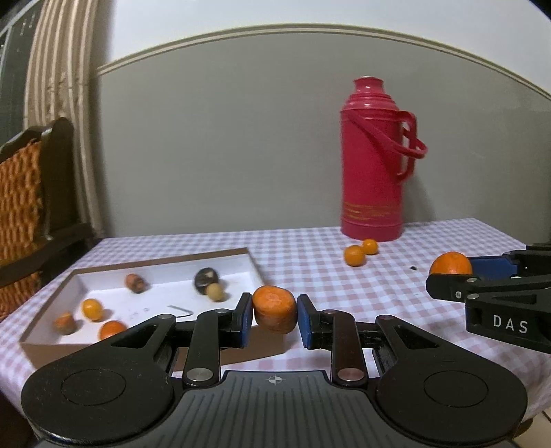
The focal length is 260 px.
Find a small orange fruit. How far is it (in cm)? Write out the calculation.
Position in the image: (354, 257)
Opposite edges: (351, 245), (356, 266)
Size in pixels = √((356 - 351)² + (266 - 245)²) = 22 px
True size ≈ 3.8 cm
Distance from the camera = focal length · true size / size in pixels = 260 · 3.8 / 22 = 44.9 cm
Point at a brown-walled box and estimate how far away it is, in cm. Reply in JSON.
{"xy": [169, 277], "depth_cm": 40.2}
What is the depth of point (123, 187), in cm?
67.1
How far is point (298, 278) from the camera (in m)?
0.411
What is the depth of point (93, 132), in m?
0.612
